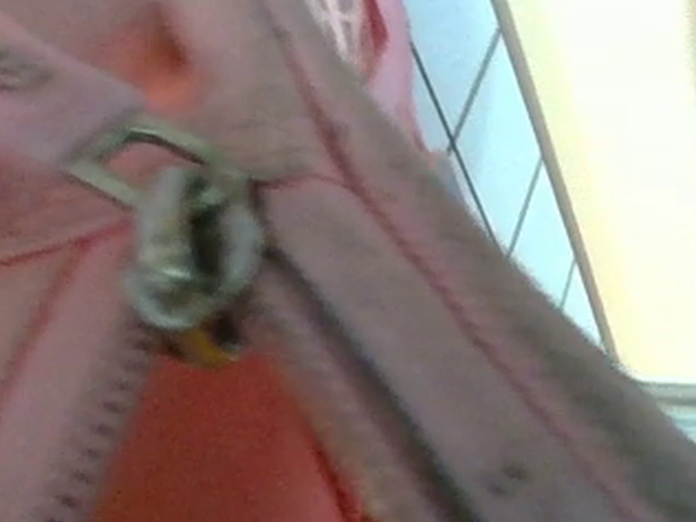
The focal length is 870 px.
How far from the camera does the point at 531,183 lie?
0.572m

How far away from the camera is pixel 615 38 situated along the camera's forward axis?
0.549m

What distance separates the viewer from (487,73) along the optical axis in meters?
0.508

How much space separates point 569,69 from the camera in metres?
0.575

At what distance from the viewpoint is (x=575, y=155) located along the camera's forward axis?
24.72 inches

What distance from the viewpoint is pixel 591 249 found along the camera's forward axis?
696 mm

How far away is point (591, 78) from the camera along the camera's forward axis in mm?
575

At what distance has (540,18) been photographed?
554mm

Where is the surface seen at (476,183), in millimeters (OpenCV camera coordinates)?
(72, -42, 494)

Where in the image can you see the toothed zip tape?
(580, 479)
